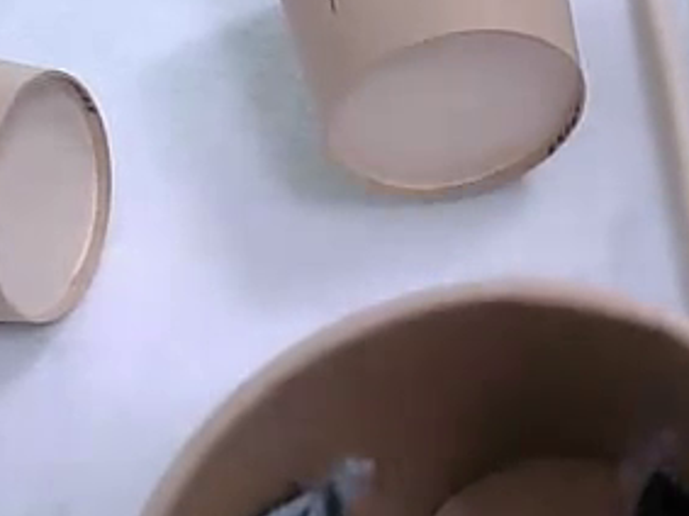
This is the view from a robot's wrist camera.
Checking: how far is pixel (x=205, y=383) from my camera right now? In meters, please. Around 0.230 meters
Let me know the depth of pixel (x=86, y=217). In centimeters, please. Around 25.5 centimeters
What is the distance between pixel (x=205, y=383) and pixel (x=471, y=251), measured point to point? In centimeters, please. Around 6.2 centimeters
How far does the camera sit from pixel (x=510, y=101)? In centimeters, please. Around 21.7 centimeters
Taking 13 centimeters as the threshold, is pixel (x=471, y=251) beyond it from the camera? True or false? True
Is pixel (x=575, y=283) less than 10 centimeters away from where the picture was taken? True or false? False
